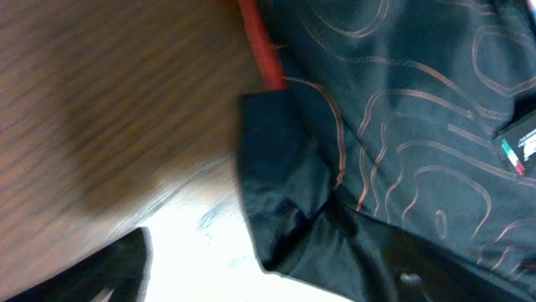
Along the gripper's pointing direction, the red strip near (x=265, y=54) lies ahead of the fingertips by 5.6 centimetres.
